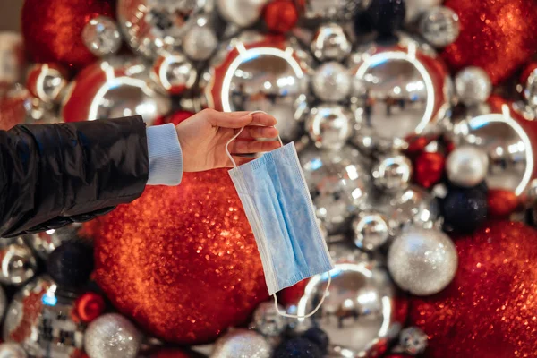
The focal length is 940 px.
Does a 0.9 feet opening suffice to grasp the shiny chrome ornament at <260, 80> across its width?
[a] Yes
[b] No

a

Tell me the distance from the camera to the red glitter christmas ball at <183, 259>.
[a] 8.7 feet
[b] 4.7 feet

b

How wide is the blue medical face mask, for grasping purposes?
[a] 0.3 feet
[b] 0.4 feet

a

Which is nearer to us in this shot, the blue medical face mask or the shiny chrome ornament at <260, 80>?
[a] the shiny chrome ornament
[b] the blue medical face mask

b

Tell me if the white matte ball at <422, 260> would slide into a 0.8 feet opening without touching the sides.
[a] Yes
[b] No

a

